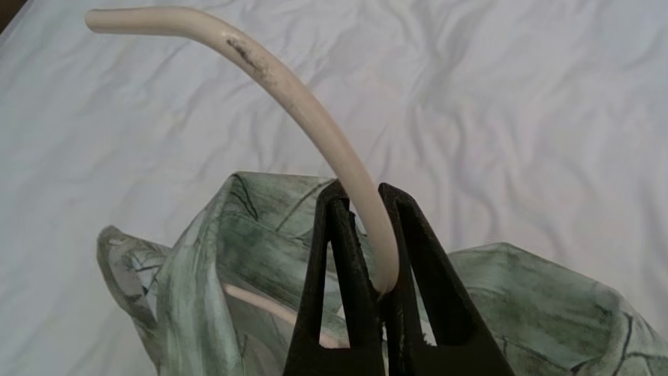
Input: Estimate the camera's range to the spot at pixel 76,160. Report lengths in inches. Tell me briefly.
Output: The camera is separated from the spot at pixel 76,160 by 23in.
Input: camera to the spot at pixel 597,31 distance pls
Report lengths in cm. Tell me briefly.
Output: The range from the camera to the spot at pixel 597,31 is 51cm.
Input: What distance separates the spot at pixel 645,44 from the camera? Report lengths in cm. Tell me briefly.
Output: The spot at pixel 645,44 sits 49cm from the camera.
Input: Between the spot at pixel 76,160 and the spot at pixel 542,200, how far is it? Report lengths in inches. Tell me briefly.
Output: The 3D distance between the spot at pixel 542,200 and the spot at pixel 76,160 comes to 21in.
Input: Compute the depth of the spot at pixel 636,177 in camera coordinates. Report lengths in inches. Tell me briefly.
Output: The spot at pixel 636,177 lies at roughly 17in from the camera.
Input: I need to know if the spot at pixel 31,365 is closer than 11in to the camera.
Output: no
